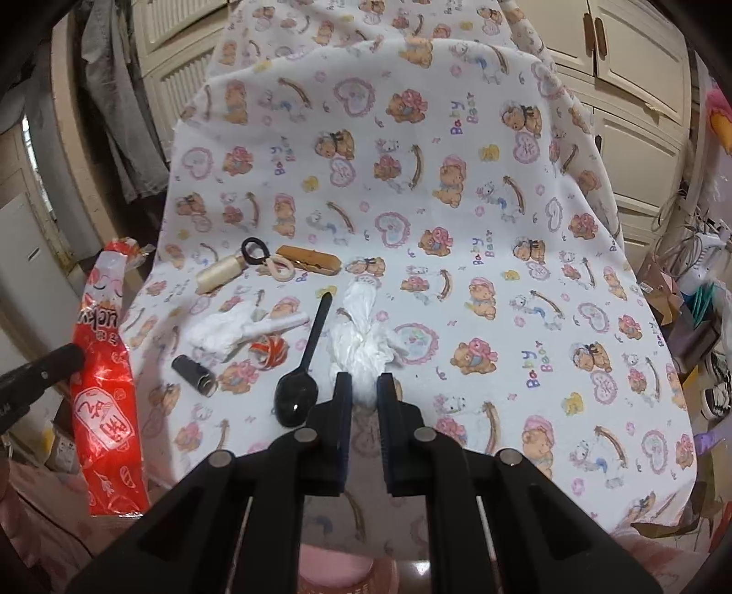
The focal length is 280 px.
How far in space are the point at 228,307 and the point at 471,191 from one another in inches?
9.70

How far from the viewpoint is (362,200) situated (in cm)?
24.7

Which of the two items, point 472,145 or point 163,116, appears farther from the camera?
point 163,116

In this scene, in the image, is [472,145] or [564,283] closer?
[472,145]

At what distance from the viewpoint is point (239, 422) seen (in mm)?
159

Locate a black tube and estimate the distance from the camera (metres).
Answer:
[194,374], 0.175 metres

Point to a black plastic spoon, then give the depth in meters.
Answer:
(297, 393), 0.167 meters

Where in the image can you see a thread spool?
(217, 273)

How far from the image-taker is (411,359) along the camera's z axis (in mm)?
182

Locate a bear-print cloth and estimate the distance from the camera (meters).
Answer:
(503, 218), 0.231 meters

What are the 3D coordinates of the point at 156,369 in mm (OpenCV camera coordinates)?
(-184, 54, 194)

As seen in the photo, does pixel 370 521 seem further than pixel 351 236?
No

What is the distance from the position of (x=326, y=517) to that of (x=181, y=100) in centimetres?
70.2

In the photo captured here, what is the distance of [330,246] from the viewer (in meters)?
0.277

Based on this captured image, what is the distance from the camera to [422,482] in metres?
0.063

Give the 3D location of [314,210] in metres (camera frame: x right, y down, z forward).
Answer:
(-0.049, -0.096, 0.261)

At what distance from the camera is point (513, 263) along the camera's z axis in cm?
24.0

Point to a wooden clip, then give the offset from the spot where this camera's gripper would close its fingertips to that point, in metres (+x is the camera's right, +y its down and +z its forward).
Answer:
[309,260], offset (-0.052, -0.081, 0.124)

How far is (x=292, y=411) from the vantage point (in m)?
0.161

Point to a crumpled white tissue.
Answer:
(362, 338)

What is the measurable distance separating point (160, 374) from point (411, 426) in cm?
22.0

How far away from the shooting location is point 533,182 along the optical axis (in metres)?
0.199

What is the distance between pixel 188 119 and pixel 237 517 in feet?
1.025
